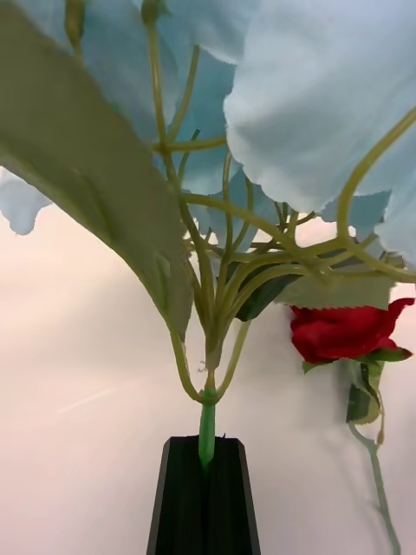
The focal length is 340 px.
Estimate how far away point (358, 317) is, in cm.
23.0
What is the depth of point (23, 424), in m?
0.231
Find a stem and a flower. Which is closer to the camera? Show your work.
Stem: pixel (370, 446), depth: about 29.6 cm
Flower: pixel (327, 334), depth: about 24.0 cm
Comparison: 24.0 < 29.6
Closer: flower
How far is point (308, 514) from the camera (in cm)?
27.8
